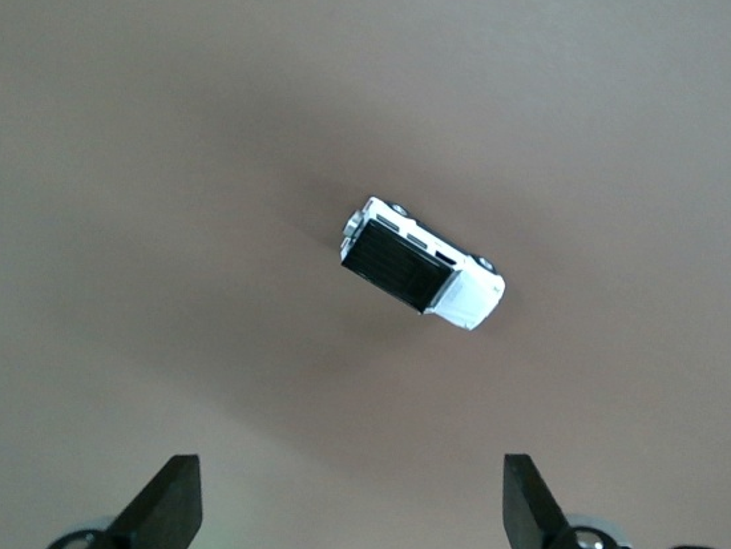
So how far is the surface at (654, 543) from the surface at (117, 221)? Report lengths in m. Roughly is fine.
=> about 0.58 meters
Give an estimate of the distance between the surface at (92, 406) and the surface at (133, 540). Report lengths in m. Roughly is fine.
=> about 0.45 meters
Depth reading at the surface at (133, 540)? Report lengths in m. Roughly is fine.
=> about 0.12 meters
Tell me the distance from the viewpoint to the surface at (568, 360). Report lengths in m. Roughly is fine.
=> about 0.43 meters
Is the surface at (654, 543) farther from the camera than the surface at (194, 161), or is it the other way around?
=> the surface at (654, 543)
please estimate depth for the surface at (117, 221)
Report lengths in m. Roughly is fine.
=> about 0.43 meters
